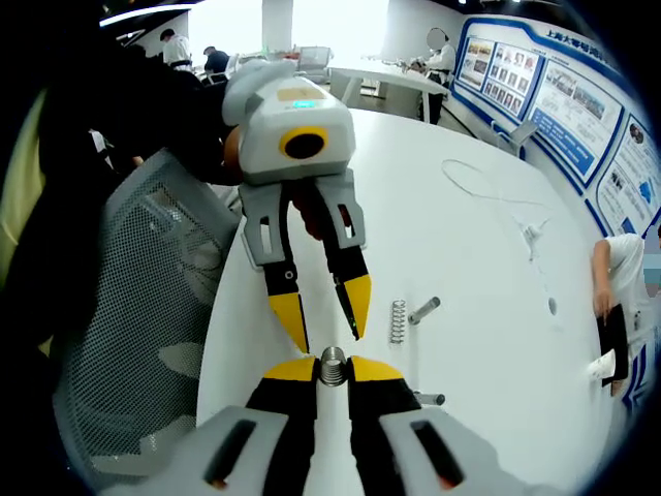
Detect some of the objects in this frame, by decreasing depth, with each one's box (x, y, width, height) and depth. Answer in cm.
1. white table: [328, 60, 120, 63]; 143.2 cm
2. metal cylinder: [408, 297, 32, 29]; 23.7 cm
3. metal cylinder: [414, 392, 31, 14]; 16.5 cm
4. metal cylinder: [320, 346, 27, 40]; 11.1 cm

